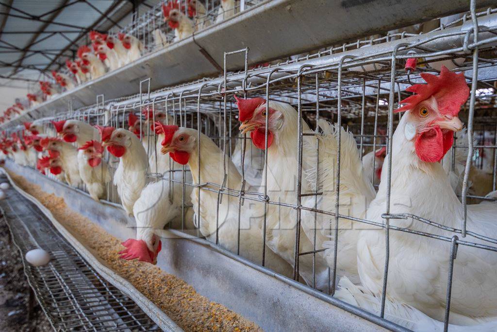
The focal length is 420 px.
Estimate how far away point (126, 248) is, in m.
0.81
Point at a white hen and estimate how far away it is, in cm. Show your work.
Position in the image: (208, 201)
Endpoints: (173, 125), (285, 274)
Apparent span = sqrt((285 - 173)^2 + (274 - 125)^2) = 186 px
Real span: about 34.7 cm
Distance = focal length * real span / apparent span = 420 * 34.7 / 186 = 78.4 cm
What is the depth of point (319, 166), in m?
0.64
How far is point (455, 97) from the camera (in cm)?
46.0
